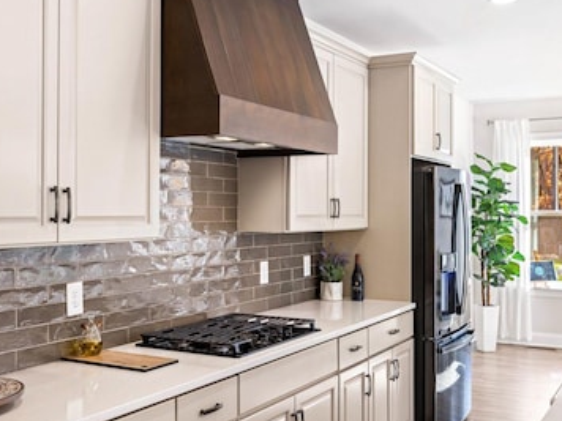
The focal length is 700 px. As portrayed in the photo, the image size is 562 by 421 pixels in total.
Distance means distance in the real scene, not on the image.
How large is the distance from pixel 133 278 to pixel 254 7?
1238 mm

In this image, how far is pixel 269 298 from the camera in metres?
3.86

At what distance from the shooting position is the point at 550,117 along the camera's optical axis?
7234 millimetres

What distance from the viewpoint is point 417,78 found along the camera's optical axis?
434cm

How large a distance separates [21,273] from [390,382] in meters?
2.26

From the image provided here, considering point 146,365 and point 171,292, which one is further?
point 171,292

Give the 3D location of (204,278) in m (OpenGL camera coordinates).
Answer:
(-0.36, -0.32, -3.32)

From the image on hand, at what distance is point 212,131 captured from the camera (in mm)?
2468

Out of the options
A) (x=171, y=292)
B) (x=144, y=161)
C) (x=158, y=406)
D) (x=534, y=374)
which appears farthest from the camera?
(x=534, y=374)

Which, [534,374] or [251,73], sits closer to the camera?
[251,73]

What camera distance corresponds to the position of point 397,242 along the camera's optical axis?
430cm

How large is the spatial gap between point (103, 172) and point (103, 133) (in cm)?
13

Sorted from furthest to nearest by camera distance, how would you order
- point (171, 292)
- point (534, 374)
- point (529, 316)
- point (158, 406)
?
point (529, 316)
point (534, 374)
point (171, 292)
point (158, 406)

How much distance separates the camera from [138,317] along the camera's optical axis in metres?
2.90

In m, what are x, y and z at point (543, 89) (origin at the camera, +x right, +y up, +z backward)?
(2.53, 1.17, -6.74)

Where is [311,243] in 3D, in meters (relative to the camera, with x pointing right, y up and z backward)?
(0.19, -0.21, -4.35)

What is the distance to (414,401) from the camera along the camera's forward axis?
4286 mm

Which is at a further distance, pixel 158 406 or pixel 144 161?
pixel 144 161

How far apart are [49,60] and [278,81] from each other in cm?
106

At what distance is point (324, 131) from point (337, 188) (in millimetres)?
814

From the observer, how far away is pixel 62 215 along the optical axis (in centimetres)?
217

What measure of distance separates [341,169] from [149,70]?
1.77m

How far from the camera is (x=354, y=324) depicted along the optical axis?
137 inches
